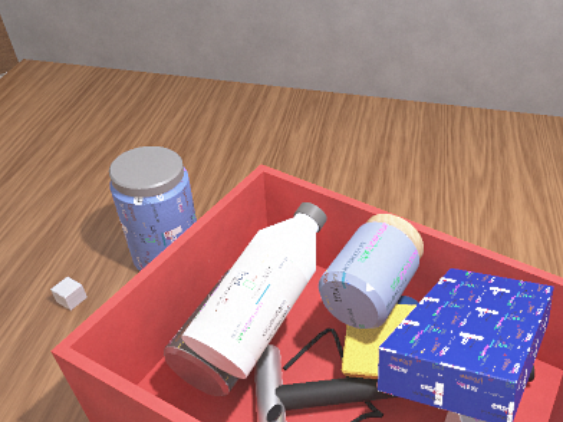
Prompt: depth from camera for the bottle at 257,293
Response: 18.9 inches.

Prompt: Need depth of the block at 69,293 from the camera.
Response: Roughly 25.8 inches.

Prompt: The jar at 372,272 — depth?
Response: Depth: 19.6 inches.

Prompt: What is the distance between the camera and the spot at pixel 523,421?
Response: It's roughly 20.8 inches from the lens.

Prompt: Checking: how far is the spot at pixel 310,345 from my camera right now?
Response: 23.8 inches from the camera.

